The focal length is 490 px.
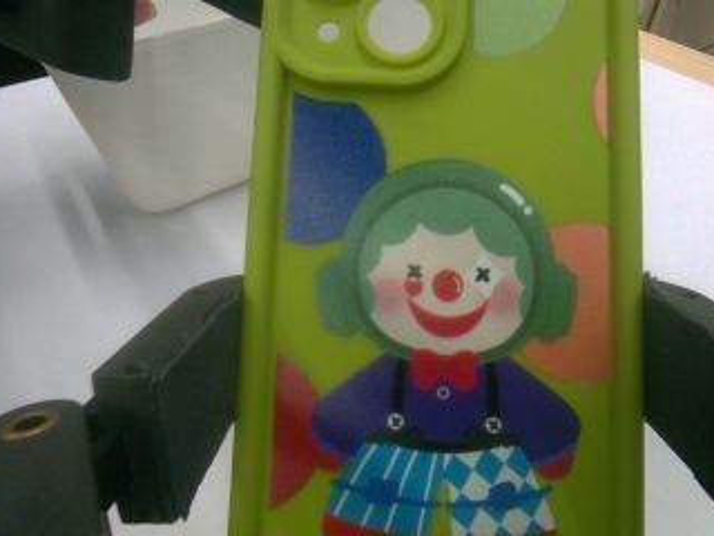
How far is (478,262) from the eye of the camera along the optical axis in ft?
0.265

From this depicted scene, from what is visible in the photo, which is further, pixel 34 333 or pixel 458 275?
pixel 34 333

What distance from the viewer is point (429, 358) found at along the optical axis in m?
0.082

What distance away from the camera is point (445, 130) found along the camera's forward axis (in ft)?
0.272

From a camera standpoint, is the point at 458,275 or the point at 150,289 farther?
the point at 150,289

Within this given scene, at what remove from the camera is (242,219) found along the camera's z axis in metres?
0.273

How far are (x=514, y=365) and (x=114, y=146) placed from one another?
0.230 meters

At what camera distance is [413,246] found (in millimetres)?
82

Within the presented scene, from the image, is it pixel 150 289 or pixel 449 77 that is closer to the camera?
pixel 449 77

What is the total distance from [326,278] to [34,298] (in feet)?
0.727

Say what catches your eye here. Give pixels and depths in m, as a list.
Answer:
- lime-green phone case (445,269): 0.081 m

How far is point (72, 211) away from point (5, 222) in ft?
0.119

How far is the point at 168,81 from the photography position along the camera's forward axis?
231 mm

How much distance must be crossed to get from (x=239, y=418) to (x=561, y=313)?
0.189 feet

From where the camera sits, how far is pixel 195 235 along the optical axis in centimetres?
26.7

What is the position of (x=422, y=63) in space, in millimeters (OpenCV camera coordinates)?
(12, -35, 83)

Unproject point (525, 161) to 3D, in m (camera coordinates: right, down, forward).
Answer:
(0.029, -0.018, 0.081)

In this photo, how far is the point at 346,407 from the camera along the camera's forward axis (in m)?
0.084
